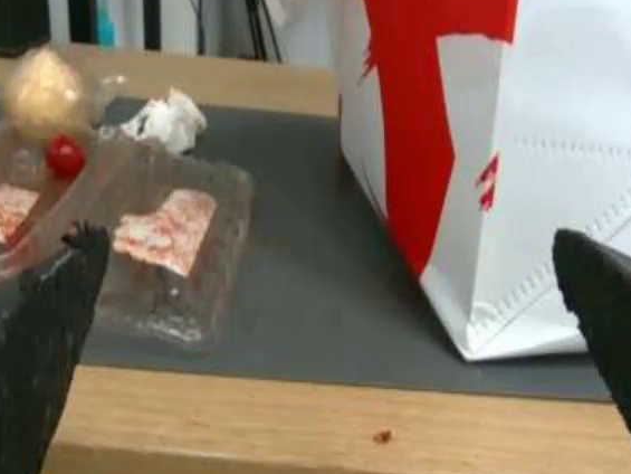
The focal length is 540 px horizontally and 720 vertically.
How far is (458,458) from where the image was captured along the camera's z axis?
258mm

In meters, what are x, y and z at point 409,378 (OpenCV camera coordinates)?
(0.051, 0.057, 0.297)

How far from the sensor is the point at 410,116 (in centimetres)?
31.9

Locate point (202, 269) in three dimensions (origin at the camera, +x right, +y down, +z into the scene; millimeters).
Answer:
(-73, 16, 349)

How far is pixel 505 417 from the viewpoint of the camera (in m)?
0.284

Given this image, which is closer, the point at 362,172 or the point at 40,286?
the point at 40,286

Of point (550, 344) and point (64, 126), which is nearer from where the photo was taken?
point (550, 344)

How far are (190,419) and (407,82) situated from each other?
0.184m

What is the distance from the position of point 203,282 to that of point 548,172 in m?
0.204

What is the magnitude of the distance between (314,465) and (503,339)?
12.9 centimetres

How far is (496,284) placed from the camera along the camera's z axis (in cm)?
29.9

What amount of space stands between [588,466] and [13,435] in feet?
0.848

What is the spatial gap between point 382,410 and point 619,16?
18.3 centimetres

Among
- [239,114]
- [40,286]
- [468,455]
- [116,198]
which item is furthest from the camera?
[239,114]

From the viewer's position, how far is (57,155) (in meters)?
0.434

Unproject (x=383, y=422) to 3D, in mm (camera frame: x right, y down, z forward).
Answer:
(34, 69, 270)

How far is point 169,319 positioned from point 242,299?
0.168 ft

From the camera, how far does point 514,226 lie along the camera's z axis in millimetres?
291

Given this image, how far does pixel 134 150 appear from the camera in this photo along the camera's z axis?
451mm

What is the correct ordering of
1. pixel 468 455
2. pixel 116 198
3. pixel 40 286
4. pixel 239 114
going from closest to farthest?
1. pixel 40 286
2. pixel 468 455
3. pixel 116 198
4. pixel 239 114

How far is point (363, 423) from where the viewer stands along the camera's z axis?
0.882 ft

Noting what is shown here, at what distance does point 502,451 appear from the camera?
26.6 cm

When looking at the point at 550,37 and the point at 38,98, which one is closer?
the point at 550,37
